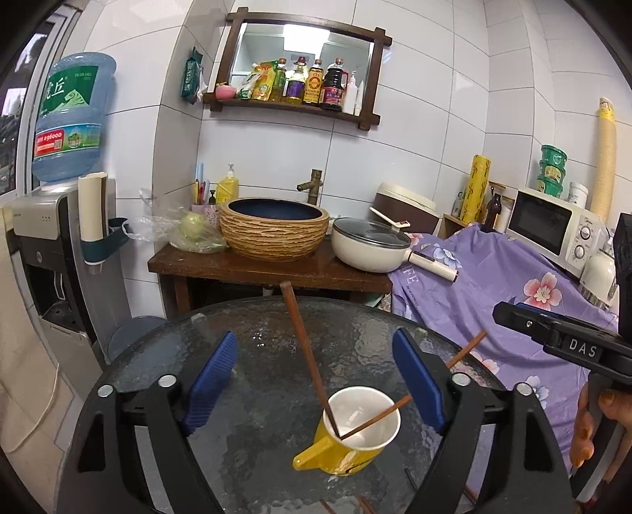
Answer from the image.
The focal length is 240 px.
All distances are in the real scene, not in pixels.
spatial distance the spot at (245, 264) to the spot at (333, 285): 11.0 inches
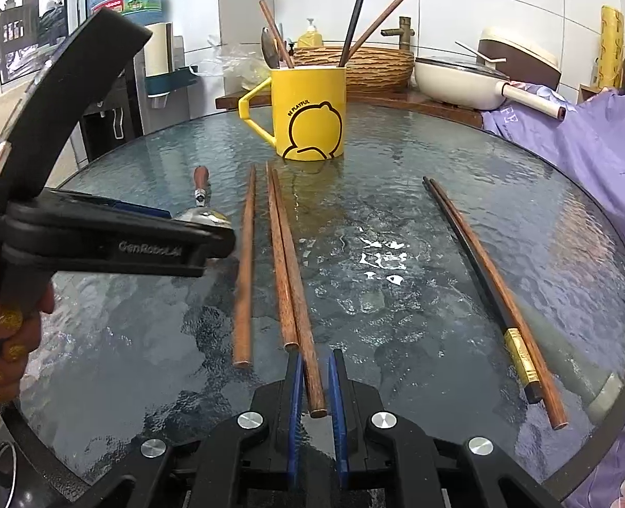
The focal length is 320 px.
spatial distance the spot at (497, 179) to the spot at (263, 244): 11.1 inches
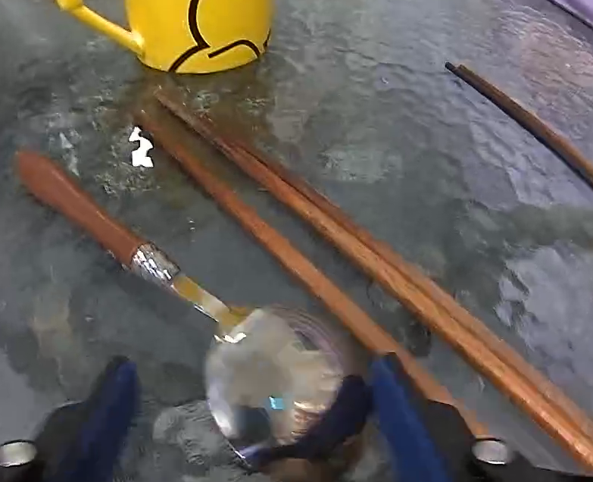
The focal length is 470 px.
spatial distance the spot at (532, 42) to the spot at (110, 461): 14.9 inches
